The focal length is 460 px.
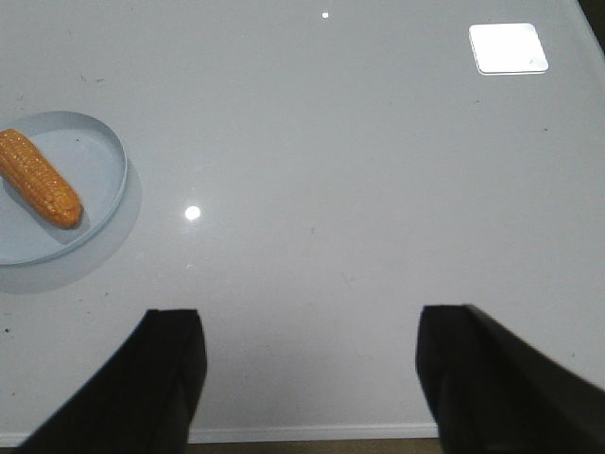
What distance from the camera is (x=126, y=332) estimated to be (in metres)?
0.414

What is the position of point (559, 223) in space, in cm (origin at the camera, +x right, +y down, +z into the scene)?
(25.1, 0.7, 45.4)

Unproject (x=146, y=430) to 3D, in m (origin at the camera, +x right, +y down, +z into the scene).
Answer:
(-0.025, 0.035, 0.076)

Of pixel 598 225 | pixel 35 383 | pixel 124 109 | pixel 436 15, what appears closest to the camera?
pixel 35 383

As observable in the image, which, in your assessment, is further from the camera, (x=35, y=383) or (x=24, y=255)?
(x=24, y=255)

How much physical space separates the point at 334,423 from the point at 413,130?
31.1cm

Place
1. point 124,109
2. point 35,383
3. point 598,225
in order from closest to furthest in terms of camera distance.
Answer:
point 35,383 < point 598,225 < point 124,109

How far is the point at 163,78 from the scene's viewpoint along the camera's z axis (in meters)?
0.567

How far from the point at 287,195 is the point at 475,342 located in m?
0.388

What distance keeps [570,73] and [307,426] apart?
490mm

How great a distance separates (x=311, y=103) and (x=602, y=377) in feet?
1.264

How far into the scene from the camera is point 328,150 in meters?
0.506

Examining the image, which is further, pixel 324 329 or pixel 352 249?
pixel 352 249

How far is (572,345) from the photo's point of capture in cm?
39.7

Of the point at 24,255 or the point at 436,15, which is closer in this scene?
the point at 24,255

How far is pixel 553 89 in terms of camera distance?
0.540 meters

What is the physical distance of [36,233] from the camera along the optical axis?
0.466 meters

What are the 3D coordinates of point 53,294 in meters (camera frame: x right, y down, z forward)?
(-0.227, 0.072, 0.433)

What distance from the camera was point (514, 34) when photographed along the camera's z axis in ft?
1.924

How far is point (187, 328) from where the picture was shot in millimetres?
104

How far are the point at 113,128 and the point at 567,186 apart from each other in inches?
19.28

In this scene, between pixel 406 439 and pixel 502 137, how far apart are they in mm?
325

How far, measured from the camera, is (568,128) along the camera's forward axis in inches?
20.11
